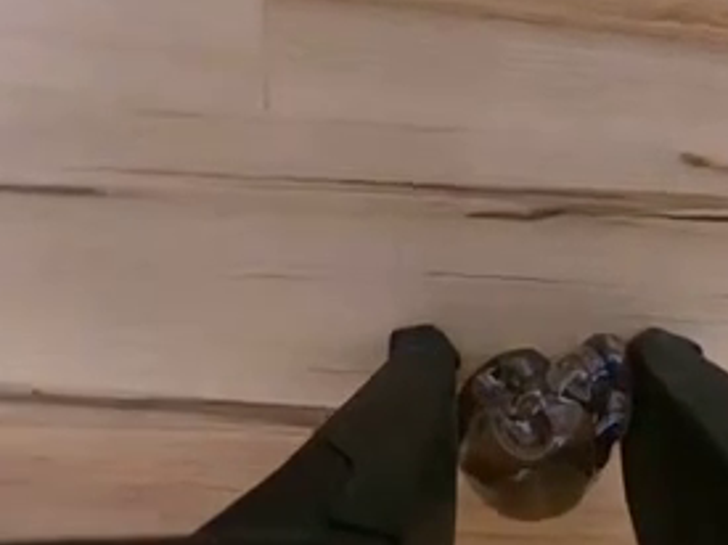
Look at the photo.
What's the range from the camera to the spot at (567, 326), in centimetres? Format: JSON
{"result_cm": 9.5}
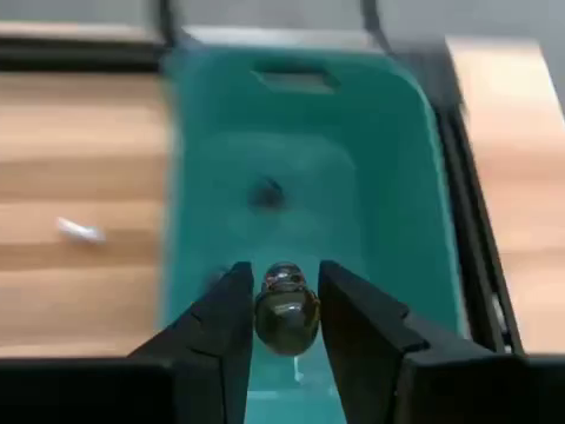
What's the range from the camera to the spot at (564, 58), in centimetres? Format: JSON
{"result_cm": 152.9}
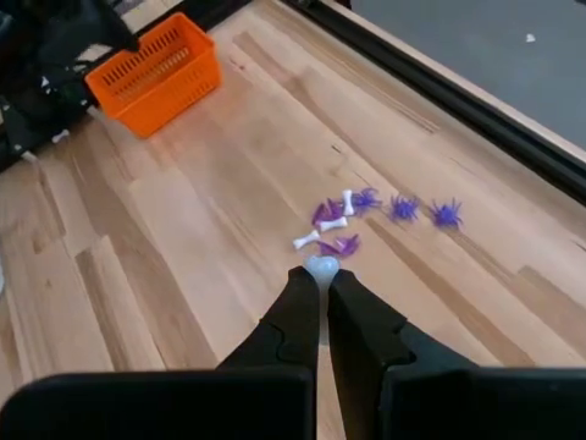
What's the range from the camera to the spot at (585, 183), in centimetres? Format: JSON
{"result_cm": 31.7}
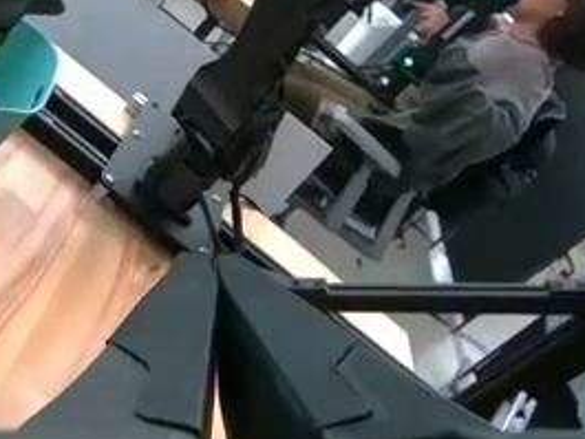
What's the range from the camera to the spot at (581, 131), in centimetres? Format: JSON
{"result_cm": 358.1}
